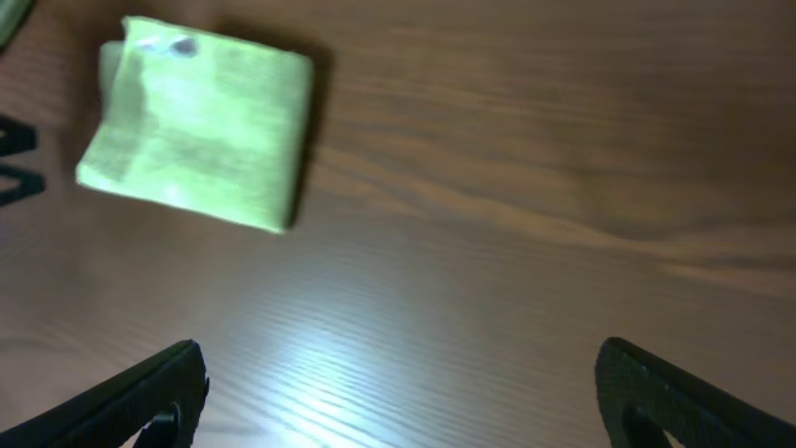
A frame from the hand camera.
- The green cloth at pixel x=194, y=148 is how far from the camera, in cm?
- 27.7 centimeters.
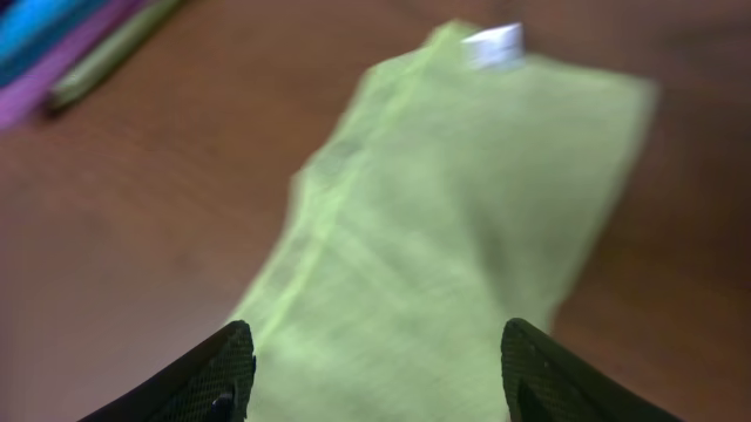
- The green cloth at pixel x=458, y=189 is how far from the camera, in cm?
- 22.4 centimeters.
